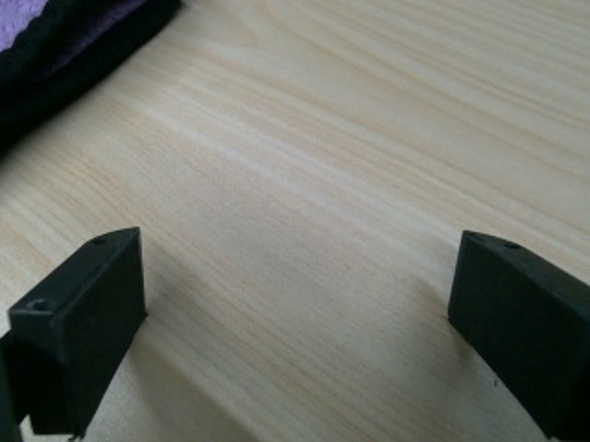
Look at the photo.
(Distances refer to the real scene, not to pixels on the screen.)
Checking: how far is point (229,150) from point (424,111)?
about 68 mm
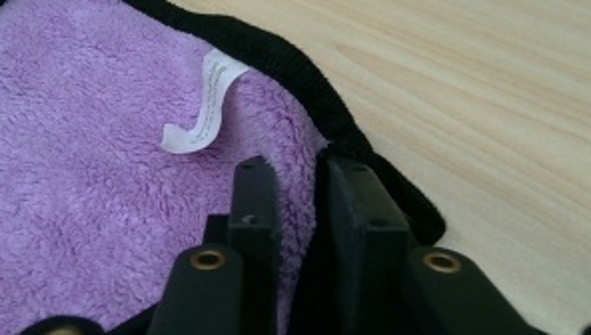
Checking: how far is point (100,186) from point (414,290)?
about 68 mm
